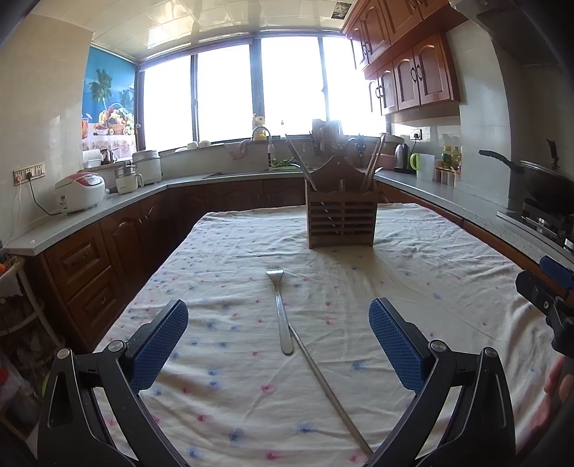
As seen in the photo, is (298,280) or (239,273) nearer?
(298,280)

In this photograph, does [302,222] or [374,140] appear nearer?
[302,222]

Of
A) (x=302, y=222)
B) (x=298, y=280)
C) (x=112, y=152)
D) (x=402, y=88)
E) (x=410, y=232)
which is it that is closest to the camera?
(x=298, y=280)

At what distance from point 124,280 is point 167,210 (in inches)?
25.85

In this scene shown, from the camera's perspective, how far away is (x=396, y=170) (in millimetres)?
1441

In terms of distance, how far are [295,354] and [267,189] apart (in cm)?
130.9

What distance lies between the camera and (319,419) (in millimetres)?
135

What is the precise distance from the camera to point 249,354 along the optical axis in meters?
0.212

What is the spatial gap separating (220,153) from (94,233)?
1381mm

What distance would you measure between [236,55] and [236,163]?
1215mm

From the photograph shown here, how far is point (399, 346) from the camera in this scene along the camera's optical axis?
7.2cm

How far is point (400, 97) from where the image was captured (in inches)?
44.59

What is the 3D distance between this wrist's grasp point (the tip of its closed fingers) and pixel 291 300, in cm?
17.8

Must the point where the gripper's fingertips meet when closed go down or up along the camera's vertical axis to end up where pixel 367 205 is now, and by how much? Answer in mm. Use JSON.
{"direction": "up", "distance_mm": 96}

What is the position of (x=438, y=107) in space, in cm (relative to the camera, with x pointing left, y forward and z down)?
(-95.2, 87.3, -75.3)

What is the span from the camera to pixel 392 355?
3.01 inches

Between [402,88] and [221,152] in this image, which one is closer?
[402,88]

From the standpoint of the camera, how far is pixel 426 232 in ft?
1.596

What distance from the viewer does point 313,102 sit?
73.10 inches

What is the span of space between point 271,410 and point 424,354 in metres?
0.152

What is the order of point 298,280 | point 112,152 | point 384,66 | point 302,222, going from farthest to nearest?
1. point 112,152
2. point 384,66
3. point 302,222
4. point 298,280

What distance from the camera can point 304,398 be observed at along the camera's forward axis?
158mm

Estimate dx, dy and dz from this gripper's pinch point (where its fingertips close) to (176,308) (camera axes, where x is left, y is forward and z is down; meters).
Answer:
(0.046, -0.039, -0.001)

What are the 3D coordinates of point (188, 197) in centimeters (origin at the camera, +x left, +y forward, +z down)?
(61.7, 146.9, -26.9)

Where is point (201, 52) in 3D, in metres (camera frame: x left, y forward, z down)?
(0.799, 1.655, -1.943)

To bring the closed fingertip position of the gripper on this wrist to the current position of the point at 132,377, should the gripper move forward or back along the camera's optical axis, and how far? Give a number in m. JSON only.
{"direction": "back", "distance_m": 0.077}

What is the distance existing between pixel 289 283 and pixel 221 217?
0.436 meters
